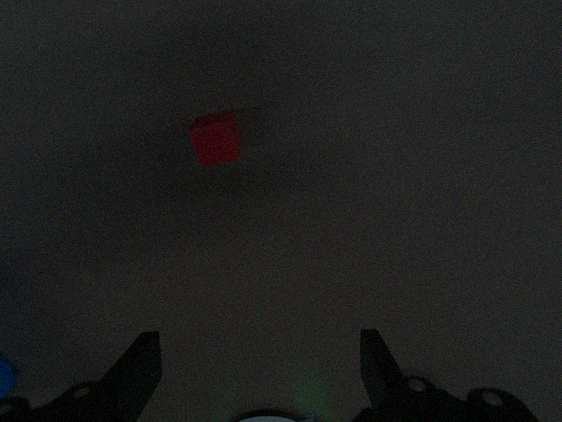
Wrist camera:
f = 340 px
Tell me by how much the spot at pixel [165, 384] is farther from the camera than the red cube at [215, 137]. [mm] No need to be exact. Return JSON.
{"estimate_mm": 259}
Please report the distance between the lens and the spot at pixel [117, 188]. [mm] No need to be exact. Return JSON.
{"estimate_mm": 344}
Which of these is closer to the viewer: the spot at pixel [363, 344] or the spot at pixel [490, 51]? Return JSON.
{"estimate": "spot at pixel [363, 344]"}
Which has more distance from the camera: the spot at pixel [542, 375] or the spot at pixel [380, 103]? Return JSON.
{"estimate": "spot at pixel [542, 375]"}
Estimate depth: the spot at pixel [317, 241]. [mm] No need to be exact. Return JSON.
{"estimate_mm": 387}
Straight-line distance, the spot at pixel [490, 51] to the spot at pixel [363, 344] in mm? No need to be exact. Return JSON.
{"estimate_mm": 273}
